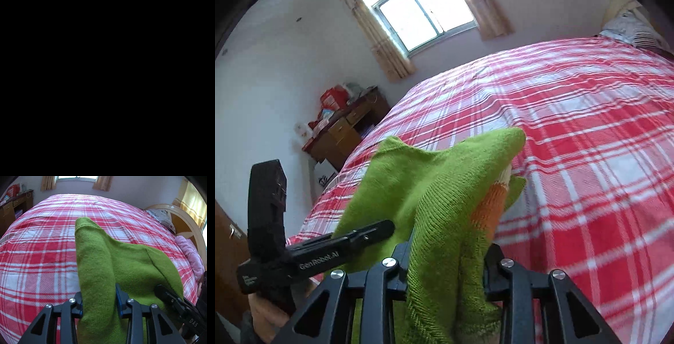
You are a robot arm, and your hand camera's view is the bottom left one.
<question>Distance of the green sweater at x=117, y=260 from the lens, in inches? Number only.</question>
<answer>6.0</answer>
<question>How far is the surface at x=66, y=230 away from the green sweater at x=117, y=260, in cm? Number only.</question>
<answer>19.8</answer>
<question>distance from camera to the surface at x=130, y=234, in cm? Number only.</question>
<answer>30.9</answer>
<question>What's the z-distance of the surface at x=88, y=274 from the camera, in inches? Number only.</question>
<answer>3.6</answer>
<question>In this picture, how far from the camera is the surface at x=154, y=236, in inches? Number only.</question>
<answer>17.2</answer>
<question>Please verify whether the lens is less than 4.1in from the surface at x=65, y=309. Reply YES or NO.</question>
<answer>YES</answer>
